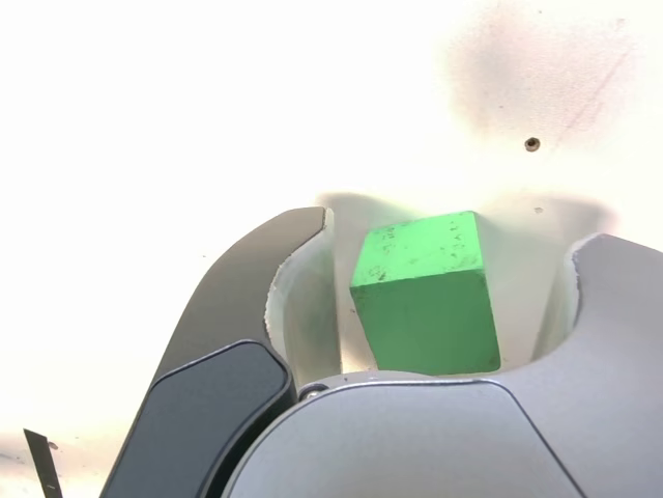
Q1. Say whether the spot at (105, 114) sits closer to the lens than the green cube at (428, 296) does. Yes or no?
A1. No

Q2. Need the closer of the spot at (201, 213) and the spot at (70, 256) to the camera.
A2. The nearer to the camera, of the spot at (201, 213) and the spot at (70, 256), is the spot at (201, 213).

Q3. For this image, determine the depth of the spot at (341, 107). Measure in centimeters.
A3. Along the camera's viewing axis, the spot at (341, 107) is 13.8 centimeters out.

